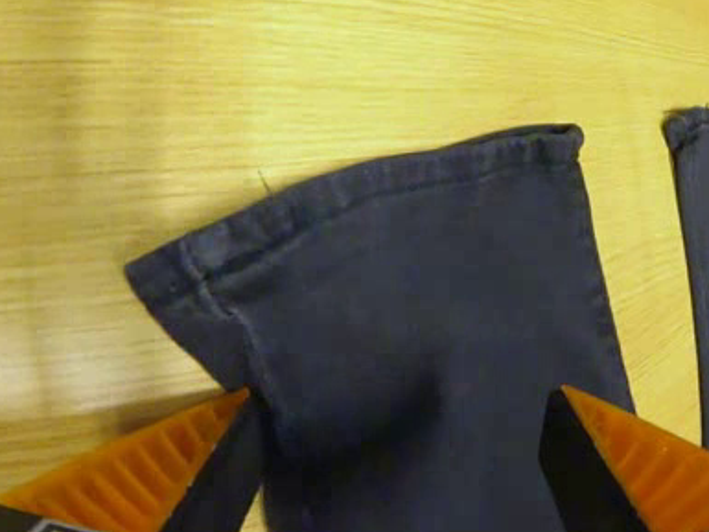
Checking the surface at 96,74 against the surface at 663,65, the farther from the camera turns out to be the surface at 663,65.
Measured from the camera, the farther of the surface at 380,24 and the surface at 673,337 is the surface at 673,337.
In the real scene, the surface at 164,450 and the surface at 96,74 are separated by 113 millimetres, point to point.
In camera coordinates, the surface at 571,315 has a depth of 239 millimetres.
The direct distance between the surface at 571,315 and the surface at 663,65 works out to 207 millimetres.
